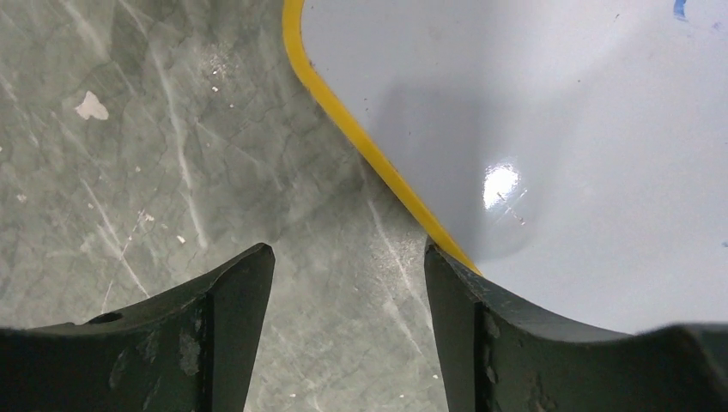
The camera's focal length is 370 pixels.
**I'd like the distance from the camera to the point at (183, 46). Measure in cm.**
That's 12.8 cm.

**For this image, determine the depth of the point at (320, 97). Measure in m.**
Approximately 0.130 m.

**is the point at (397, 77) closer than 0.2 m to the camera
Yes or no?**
yes

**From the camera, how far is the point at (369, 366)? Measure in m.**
The depth is 0.185 m.

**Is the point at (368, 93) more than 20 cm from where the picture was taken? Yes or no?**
no

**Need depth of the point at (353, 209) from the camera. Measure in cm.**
14.8 cm from the camera.

